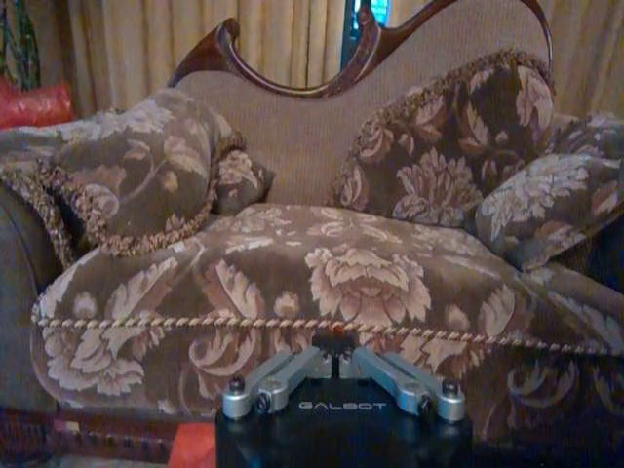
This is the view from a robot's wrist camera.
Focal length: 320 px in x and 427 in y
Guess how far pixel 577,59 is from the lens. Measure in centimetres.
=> approximately 197.0 cm
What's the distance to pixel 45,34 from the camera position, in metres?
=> approximately 1.815 m
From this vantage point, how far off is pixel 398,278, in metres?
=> approximately 0.661 m
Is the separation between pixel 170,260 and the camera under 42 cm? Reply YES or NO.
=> NO
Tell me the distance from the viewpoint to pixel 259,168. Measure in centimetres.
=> approximately 127.3 cm
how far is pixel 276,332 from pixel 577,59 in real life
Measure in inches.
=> approximately 94.2 in
